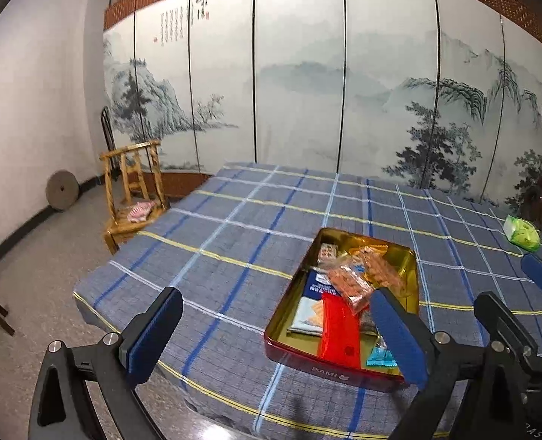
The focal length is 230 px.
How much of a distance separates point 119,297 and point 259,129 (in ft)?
3.967

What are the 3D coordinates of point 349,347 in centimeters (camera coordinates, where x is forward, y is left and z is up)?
(23.8, -9.5, -15.4)

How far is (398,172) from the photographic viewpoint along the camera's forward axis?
1133 millimetres

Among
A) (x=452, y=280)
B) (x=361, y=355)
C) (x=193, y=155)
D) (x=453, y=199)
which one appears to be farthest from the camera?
(x=193, y=155)

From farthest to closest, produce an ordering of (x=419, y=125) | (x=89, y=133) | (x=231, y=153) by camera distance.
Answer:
(x=89, y=133) > (x=231, y=153) > (x=419, y=125)

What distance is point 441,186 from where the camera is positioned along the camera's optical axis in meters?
1.067

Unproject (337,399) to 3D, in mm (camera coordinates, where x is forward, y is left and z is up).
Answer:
(197, -75, -205)

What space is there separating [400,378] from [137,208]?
140.9cm

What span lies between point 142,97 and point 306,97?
127.4 centimetres

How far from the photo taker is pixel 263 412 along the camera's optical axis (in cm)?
19.3

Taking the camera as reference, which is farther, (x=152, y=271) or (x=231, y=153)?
(x=231, y=153)

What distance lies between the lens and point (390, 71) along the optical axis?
87.5cm

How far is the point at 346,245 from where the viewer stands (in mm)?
398

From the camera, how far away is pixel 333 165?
1.268 m

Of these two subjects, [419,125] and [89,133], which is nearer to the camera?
[419,125]

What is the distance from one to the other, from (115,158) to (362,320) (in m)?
3.238

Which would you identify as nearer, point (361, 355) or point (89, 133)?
point (361, 355)

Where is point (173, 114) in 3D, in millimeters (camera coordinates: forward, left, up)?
(1464, 714, 777)

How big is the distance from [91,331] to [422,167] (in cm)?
197.3

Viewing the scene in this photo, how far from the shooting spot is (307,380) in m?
0.223

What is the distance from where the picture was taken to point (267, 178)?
72.8 centimetres

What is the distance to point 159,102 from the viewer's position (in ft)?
4.698

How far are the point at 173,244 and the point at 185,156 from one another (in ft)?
4.522
